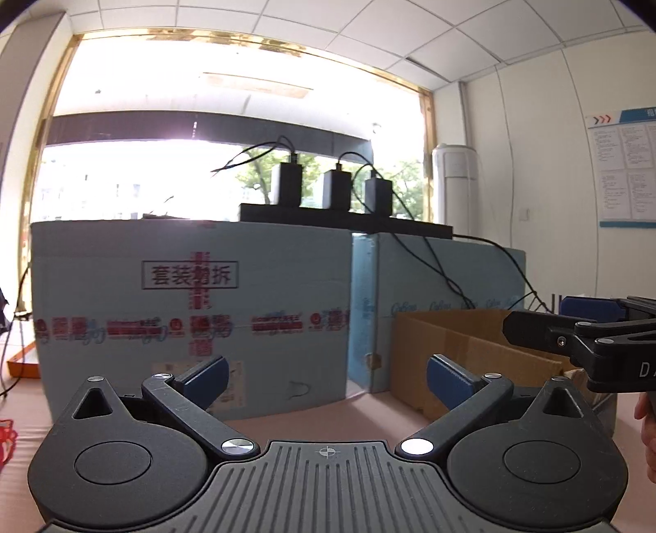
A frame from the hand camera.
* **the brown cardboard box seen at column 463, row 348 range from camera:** 34.1 centimetres
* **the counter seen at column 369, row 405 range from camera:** 46.5 centimetres
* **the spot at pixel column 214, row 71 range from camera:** 213.9 centimetres
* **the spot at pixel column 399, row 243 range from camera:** 51.0 centimetres
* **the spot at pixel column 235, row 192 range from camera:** 312.8 centimetres
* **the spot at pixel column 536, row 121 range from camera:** 164.9 centimetres
